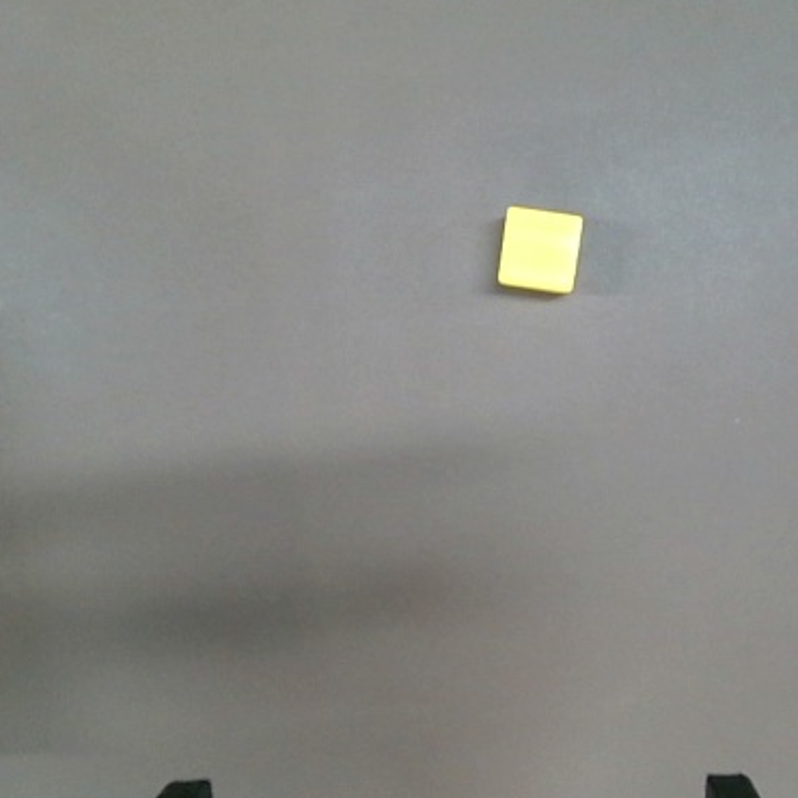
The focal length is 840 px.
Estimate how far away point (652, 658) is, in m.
0.644
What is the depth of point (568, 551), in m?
0.627
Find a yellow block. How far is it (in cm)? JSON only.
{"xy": [542, 238], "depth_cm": 54.1}
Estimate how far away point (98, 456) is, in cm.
61.3
